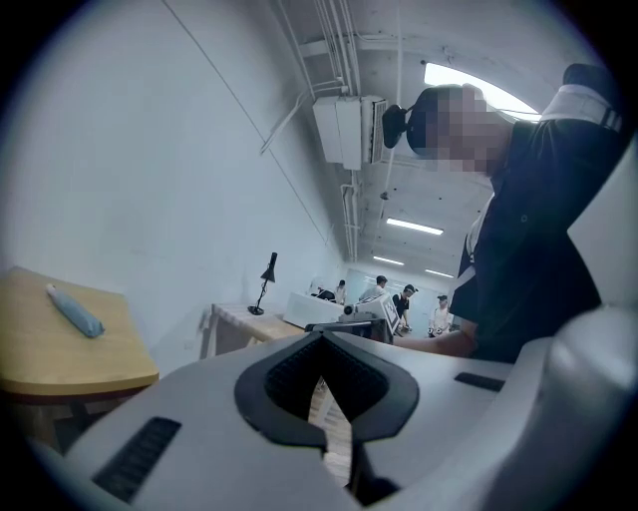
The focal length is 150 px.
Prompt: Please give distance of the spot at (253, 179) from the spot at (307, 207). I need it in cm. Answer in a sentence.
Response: It comes to 110.7 cm.

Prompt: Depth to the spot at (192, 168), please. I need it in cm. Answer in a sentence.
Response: The spot at (192, 168) sits about 66.6 cm away.

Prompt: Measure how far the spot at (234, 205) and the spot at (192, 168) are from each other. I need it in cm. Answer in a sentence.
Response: That's roughly 41.5 cm.

